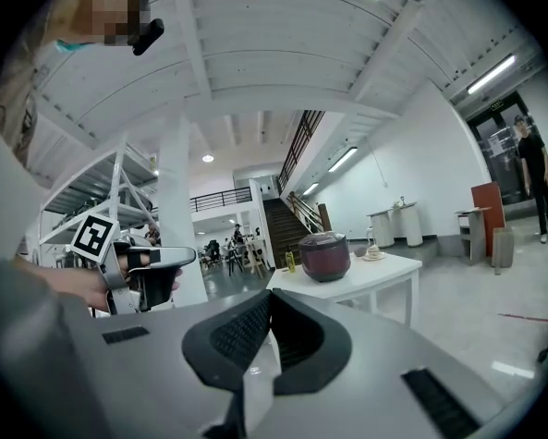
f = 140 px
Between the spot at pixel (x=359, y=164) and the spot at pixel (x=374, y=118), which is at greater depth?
The spot at pixel (x=359, y=164), it's more distant.
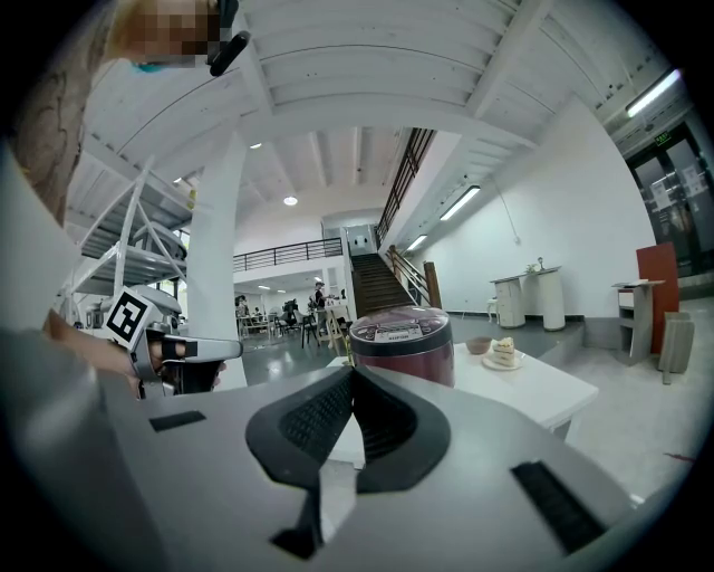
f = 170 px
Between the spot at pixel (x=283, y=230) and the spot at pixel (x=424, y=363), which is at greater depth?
The spot at pixel (x=283, y=230), it's more distant.
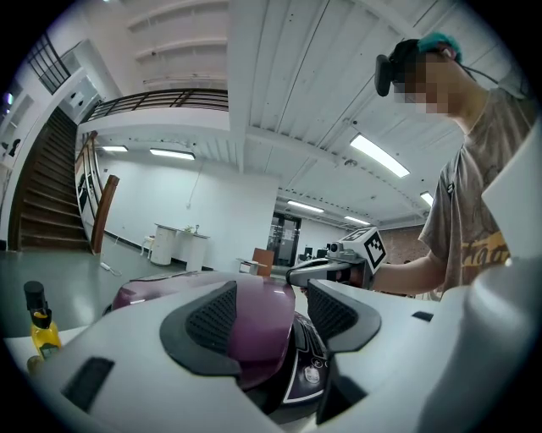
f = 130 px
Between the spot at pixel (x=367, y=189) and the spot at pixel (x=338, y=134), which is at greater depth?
The spot at pixel (x=367, y=189), it's more distant.
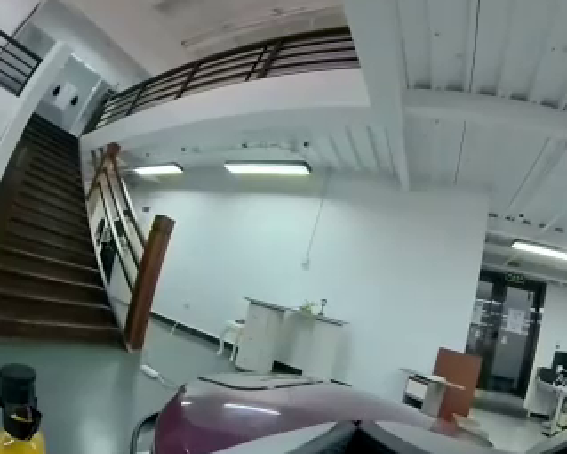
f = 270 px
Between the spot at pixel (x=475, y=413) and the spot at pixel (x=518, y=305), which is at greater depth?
The spot at pixel (x=518, y=305), it's more distant.
